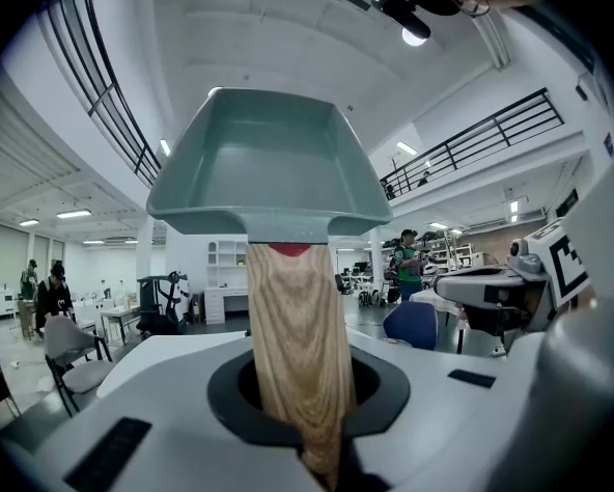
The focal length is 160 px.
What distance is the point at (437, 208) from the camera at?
Estimated at 124.4 inches.
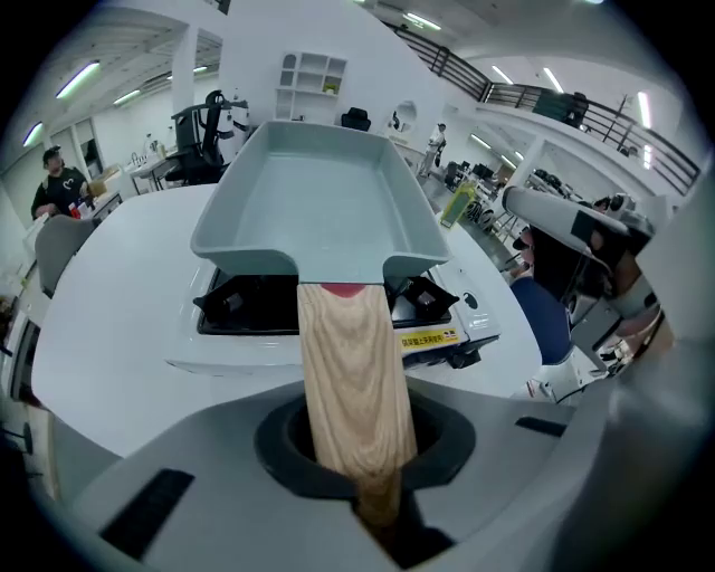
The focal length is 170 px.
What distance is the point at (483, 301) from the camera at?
Estimated at 7.6 inches.
